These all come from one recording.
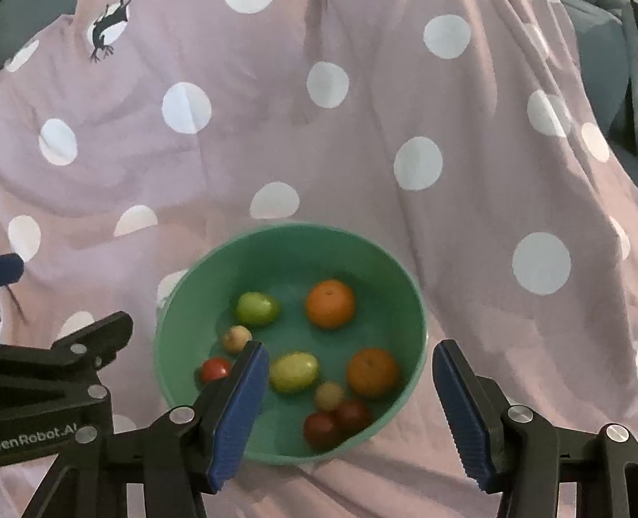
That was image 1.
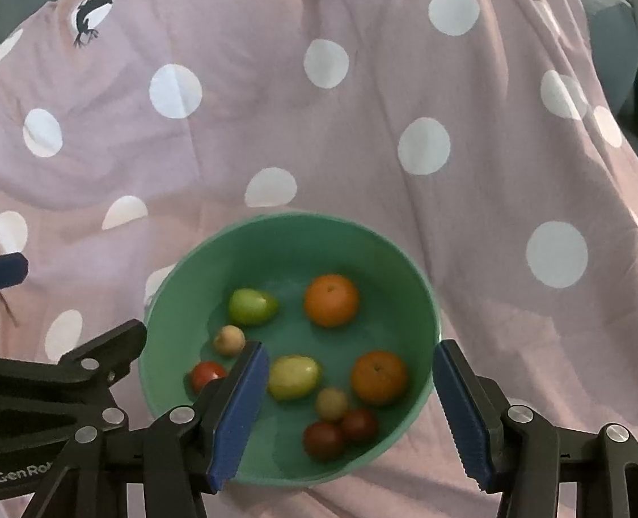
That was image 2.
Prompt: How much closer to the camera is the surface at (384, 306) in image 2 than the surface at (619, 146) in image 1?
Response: 29.5 cm.

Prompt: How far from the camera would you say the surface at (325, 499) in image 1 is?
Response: 21.3 cm.

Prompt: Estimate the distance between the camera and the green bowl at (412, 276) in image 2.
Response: 23.7 cm.

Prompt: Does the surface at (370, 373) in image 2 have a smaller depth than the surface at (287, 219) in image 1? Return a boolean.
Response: True

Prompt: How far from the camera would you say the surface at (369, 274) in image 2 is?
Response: 27.9 cm.

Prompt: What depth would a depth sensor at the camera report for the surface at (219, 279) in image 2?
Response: 29.7 cm.

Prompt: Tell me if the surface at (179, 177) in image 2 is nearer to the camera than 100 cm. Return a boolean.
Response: True

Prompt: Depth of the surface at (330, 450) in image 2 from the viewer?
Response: 21.4 cm.

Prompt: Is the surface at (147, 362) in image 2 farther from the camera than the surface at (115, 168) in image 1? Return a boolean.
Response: False

